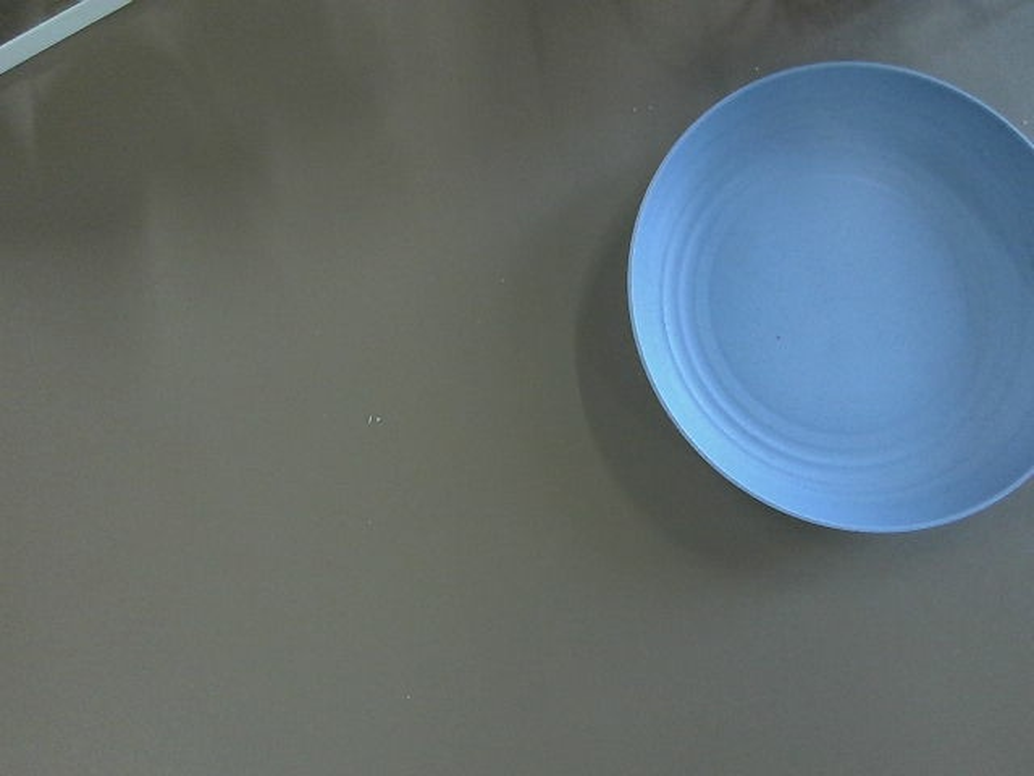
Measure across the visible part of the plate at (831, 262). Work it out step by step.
Physical span: about 22.4 cm
Edge pixels: (831, 63), (831, 526)
Apparent span = 526 - 63 = 463 px
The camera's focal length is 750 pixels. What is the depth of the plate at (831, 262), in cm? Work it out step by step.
Distance from the camera = focal length * physical span / apparent span = 750 * 22.4 / 463 = 36.3 cm
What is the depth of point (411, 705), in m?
0.348
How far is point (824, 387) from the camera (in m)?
0.368
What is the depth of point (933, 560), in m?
0.364
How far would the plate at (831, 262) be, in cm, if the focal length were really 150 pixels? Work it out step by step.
Distance from the camera = focal length * physical span / apparent span = 150 * 22.4 / 463 = 7.3 cm
